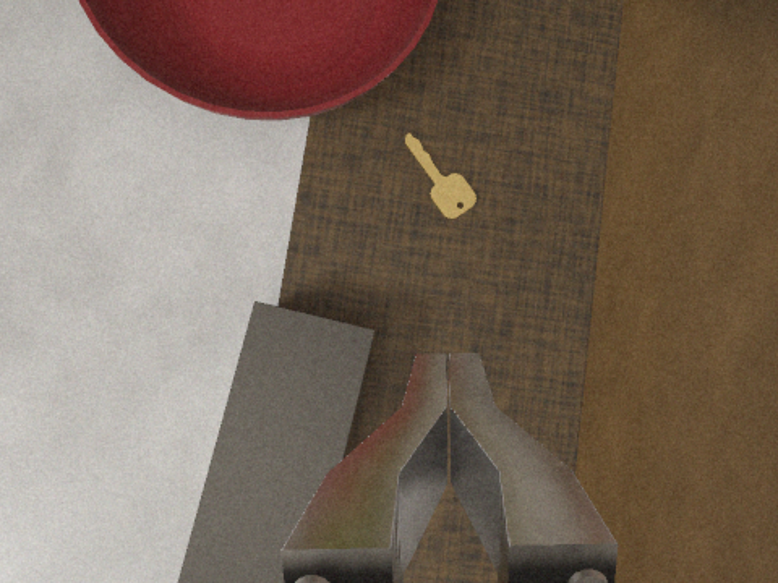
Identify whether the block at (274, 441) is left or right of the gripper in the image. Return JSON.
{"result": "left"}
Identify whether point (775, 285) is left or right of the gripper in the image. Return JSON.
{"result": "right"}
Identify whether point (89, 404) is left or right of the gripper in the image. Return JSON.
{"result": "left"}
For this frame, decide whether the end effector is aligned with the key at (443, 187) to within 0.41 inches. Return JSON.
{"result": false}
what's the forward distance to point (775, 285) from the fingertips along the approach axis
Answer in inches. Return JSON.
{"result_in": 13.1}
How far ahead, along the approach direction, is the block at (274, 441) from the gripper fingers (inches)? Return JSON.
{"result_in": 6.3}
